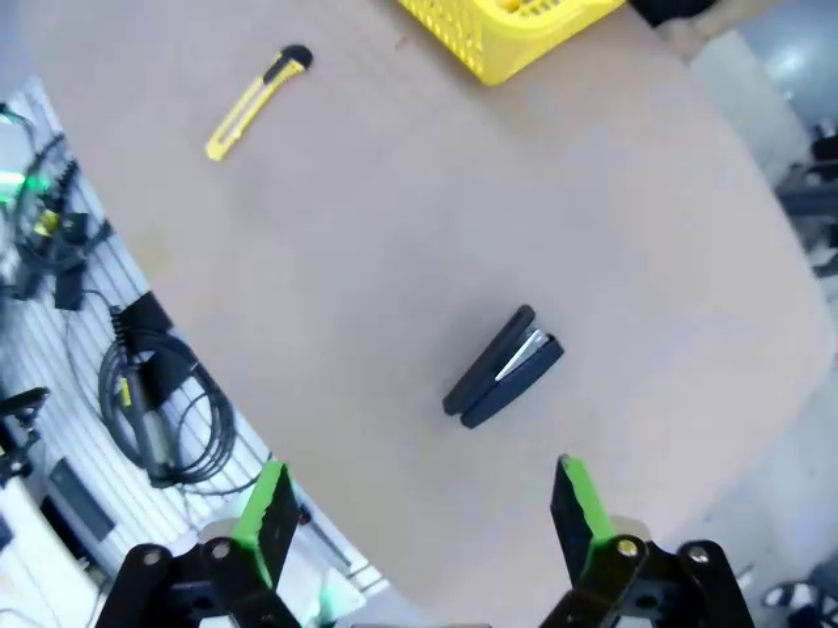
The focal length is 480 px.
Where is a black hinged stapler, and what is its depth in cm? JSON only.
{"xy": [521, 352], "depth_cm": 41.3}
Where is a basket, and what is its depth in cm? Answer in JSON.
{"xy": [504, 22], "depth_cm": 22.7}
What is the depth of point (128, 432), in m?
0.608
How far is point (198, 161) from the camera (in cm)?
43.2
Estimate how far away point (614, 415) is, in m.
0.439
